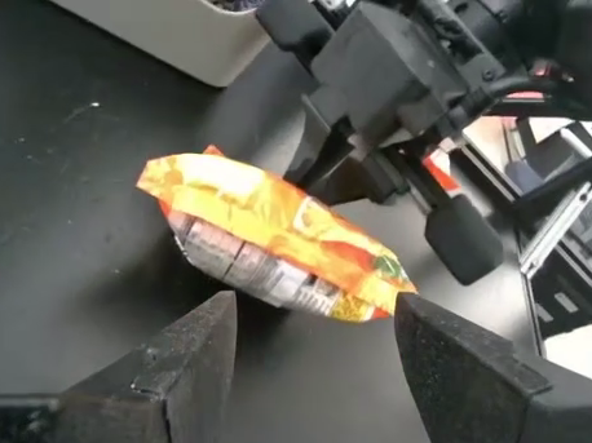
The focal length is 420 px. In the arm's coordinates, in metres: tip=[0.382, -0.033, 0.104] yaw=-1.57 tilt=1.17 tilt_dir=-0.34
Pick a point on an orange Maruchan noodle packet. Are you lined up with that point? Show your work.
Orange Maruchan noodle packet: pixel (263, 238)
Going straight down, the gripper lands at: (145, 411)
Error right in the image: about 0.003 m
Error up in the image: about 0.044 m
Image right, in the arm's axes = (cos(yaw), sin(yaw)) = (cos(-1.57), sin(-1.57)) = (0.001, -1.000)
Image up, in the arm's axes = (-sin(yaw), cos(yaw)) = (1.000, 0.001)
Move = error right * image right + error up * image up = 0.003 * (0.001, -1.000) + 0.044 * (1.000, 0.001) = (0.044, -0.003) m
Goal = tip + move = (0.382, -0.033) + (0.044, -0.003) = (0.426, -0.036) m
Distance to move = sqrt(0.044^2 + (-0.003)^2) = 0.044 m
Lined up (within 0.02 m)? 0.044 >= 0.02, so no
